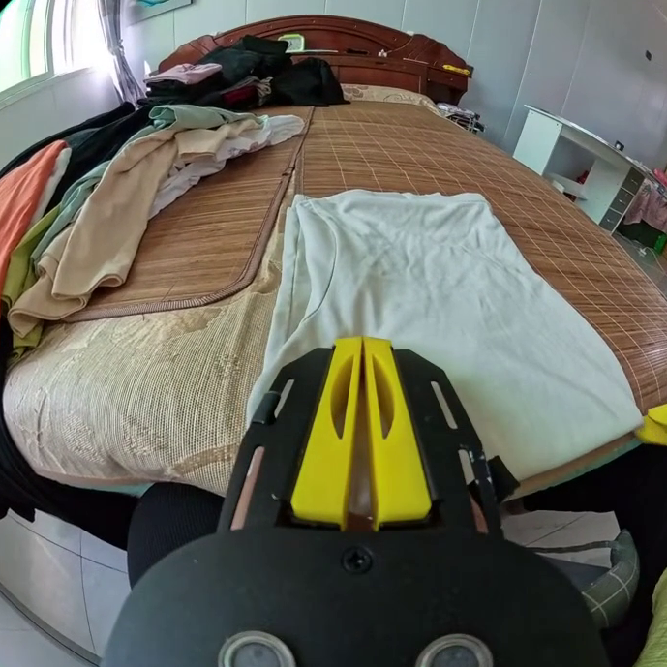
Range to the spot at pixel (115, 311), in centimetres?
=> ~30.3 centimetres
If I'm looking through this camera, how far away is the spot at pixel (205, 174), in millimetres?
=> ~601 millimetres
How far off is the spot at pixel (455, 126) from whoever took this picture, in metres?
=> ~1.297 metres
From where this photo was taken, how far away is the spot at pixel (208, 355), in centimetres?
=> ~22.6 centimetres
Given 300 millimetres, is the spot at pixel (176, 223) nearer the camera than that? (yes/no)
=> no
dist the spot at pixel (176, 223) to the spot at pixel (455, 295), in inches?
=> ~19.8 inches
